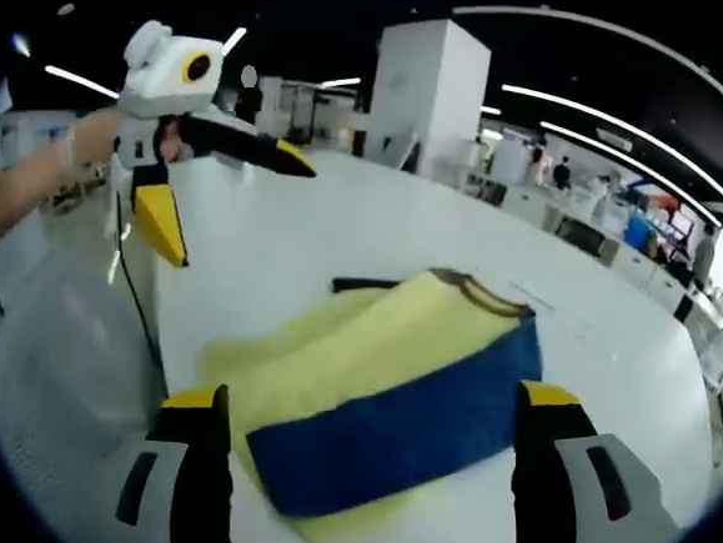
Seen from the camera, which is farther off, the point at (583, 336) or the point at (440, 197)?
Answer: point at (440, 197)
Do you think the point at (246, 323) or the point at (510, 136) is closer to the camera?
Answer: point at (246, 323)
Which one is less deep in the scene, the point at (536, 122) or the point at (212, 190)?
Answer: point at (212, 190)
